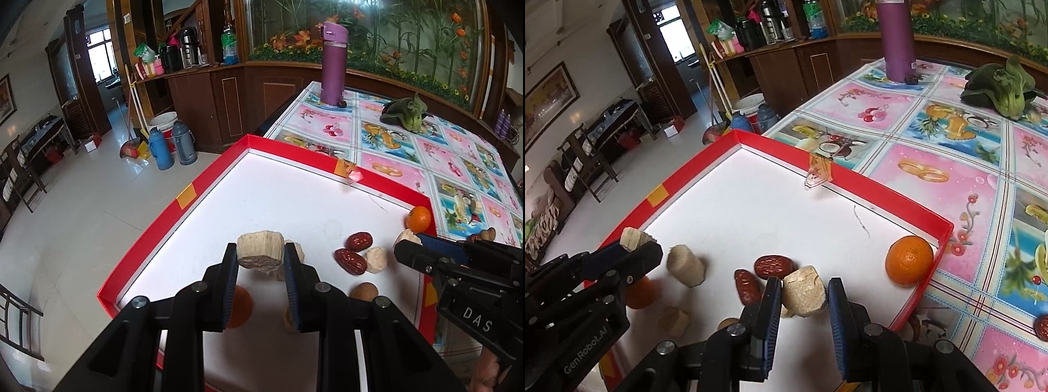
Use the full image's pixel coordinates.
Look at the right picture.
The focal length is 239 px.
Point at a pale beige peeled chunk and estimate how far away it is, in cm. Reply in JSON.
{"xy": [804, 295], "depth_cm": 11.6}
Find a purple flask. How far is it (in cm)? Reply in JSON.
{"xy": [894, 26], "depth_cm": 28.0}
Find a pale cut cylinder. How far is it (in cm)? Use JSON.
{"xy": [686, 265], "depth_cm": 15.4}
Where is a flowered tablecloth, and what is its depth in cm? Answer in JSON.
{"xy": [942, 146], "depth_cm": 22.1}
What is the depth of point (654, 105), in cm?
303.7
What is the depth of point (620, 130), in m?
2.730
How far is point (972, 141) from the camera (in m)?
0.217
